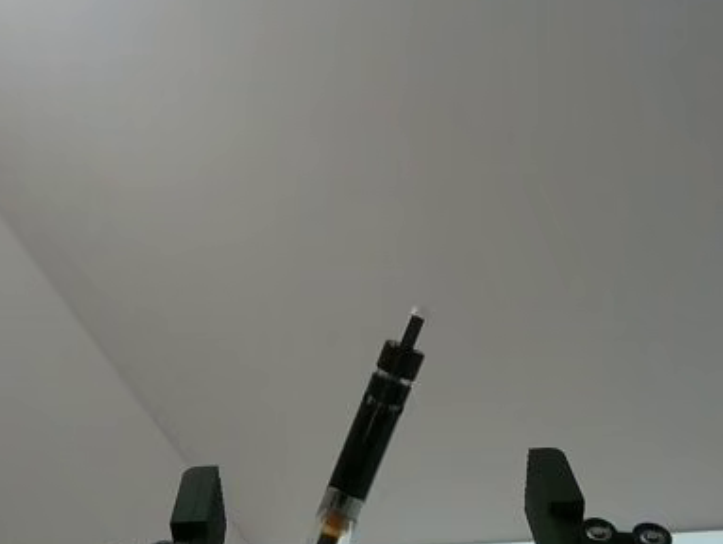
The depth gap between point <672, 393> and the farther point <293, 278> is 6 in.
The camera sees point <50, 493> at a depth of 34 in.
The estimated depth of point <714, 325> from the camera is 16 in.
Between point <684, 265> and point <440, 229>, the one that comes first in depth is point <684, 265>.
The distance separating point <714, 325> and point <672, 393> is roughly 2 in.
The picture puts point <418, 495> at a depth of 26 in.
